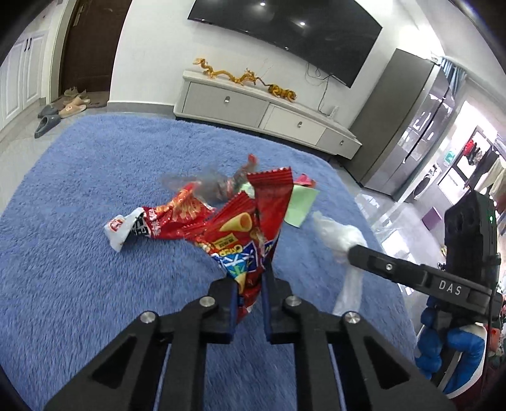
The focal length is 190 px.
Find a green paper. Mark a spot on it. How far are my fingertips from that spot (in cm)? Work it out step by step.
Where the fingertips would meet: pixel (250, 263), depth: about 13.1 cm
Green paper: pixel (303, 197), depth: about 23.7 cm
Ahead = object depth - fingertip depth = 23.7 - 13.1 = 10.6 cm
Right of the fingertips: about 6.6 cm
Down from the fingertips: about -5.4 cm
Distance = sqrt(ahead^2 + right^2 + down^2) = sqrt(10.6^2 + 6.6^2 + (-5.4)^2) = 13.6 cm
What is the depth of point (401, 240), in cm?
149.6
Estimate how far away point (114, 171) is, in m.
0.192
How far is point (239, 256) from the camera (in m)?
0.107
